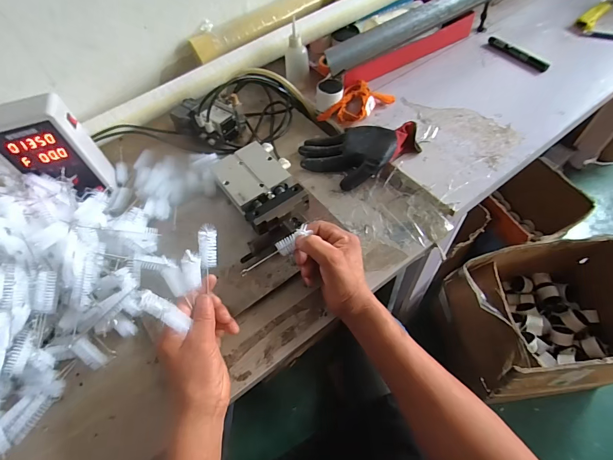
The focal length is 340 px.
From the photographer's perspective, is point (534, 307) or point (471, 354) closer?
point (471, 354)

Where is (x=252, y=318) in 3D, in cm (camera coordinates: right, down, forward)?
(-7.5, 12.2, 47.3)

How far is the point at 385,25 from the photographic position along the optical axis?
0.68 metres

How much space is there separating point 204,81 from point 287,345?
0.55 metres

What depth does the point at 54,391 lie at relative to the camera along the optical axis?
1.402ft

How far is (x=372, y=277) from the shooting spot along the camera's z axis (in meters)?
0.49

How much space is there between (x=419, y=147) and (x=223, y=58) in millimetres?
430

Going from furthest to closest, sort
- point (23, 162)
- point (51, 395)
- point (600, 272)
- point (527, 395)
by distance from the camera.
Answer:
point (600, 272)
point (527, 395)
point (23, 162)
point (51, 395)

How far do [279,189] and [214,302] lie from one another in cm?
21.8

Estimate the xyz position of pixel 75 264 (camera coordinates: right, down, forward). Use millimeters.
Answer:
(-300, 45, 443)

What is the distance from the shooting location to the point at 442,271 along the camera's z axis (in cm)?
106.4

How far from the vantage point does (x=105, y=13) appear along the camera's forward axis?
61.0 cm

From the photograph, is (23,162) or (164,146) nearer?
(23,162)

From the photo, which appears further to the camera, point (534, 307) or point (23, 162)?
point (534, 307)

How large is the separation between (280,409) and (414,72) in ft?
3.21

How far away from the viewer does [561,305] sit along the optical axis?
104.2 centimetres

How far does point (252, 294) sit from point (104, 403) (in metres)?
0.22

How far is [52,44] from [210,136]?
298 millimetres

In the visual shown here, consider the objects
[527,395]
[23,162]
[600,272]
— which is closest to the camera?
[23,162]

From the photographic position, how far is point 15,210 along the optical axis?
44.6cm

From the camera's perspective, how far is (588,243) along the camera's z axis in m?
0.92

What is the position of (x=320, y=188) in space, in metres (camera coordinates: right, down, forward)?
(0.024, -0.073, 0.598)

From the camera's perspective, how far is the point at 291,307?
1.561ft
